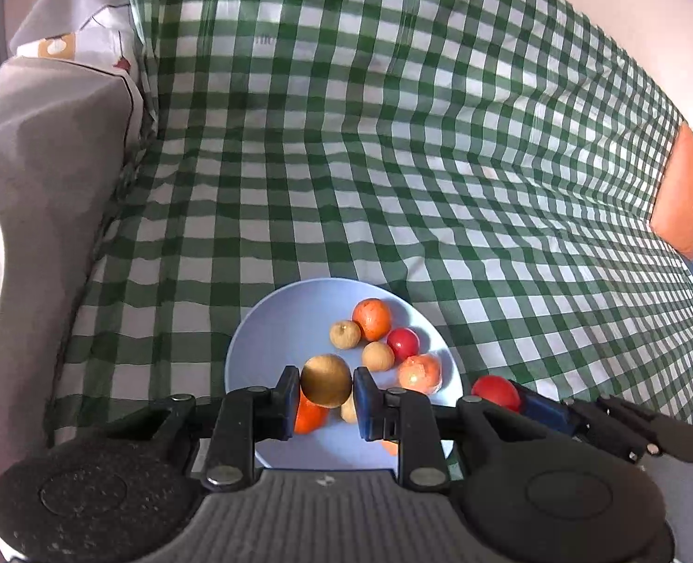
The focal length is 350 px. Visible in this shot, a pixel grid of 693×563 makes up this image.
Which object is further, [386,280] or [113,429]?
[386,280]

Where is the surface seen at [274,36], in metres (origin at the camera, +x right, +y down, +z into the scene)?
(-0.096, -0.346, 0.391)

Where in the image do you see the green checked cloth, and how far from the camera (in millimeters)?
(384, 167), 495 millimeters

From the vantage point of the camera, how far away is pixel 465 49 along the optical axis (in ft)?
1.520

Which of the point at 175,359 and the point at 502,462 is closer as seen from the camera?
the point at 502,462

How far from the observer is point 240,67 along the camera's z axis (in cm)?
40.6

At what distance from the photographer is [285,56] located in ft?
1.363

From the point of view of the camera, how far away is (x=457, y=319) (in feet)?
1.167

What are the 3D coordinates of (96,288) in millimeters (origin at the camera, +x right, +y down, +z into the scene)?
(-222, 5, 250)

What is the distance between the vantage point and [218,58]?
0.389 m

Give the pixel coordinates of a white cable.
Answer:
[0, 251]

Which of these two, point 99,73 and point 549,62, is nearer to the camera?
point 99,73

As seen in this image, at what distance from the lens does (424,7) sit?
0.405 metres

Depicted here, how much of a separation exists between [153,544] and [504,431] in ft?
0.275

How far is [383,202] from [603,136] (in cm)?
63.9

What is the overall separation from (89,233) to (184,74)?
285 millimetres

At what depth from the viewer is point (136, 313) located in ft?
0.828

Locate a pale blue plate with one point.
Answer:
(281, 325)

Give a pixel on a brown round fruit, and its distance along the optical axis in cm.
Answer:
(325,381), 13.0 cm

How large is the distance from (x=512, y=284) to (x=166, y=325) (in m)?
0.396

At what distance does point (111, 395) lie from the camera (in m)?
0.203
